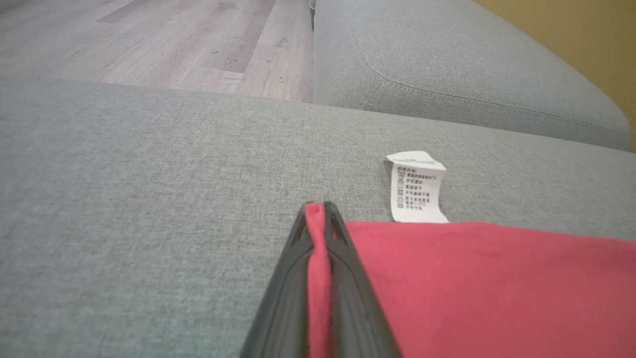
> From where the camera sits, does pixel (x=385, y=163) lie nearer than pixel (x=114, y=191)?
no
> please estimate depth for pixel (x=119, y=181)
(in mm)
105 millimeters
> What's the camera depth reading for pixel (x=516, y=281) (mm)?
92 millimeters
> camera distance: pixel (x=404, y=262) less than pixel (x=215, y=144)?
yes
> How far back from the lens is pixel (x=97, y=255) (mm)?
82 millimeters
